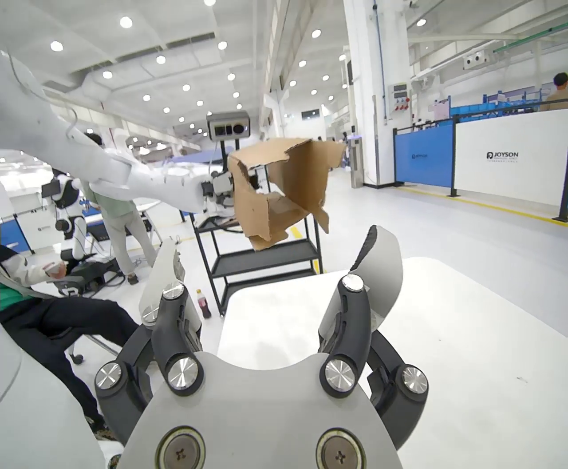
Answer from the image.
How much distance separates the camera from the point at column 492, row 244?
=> 177.8cm
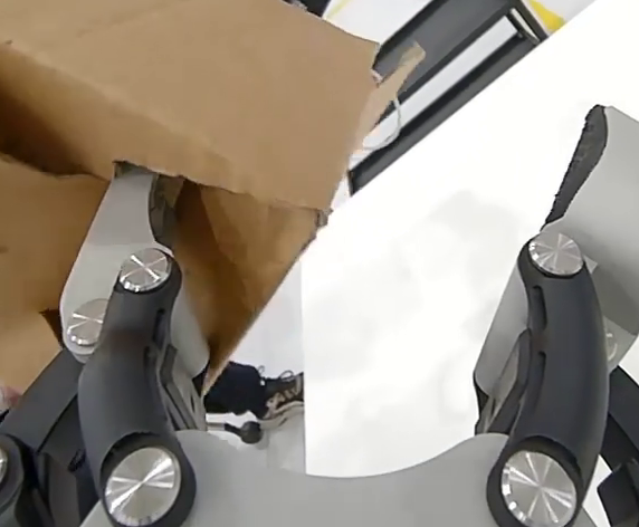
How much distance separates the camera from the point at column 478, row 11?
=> 123.5cm
